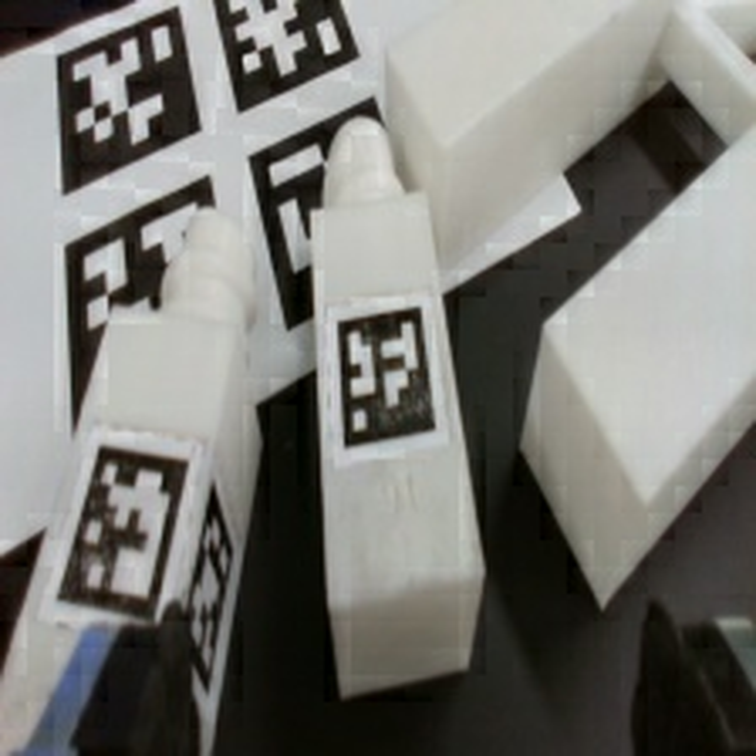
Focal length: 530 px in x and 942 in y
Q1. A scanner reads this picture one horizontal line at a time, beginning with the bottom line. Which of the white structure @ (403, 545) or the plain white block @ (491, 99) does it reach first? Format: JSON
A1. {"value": "the white structure"}

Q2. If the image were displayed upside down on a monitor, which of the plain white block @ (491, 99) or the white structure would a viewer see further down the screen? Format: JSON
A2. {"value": "the plain white block"}

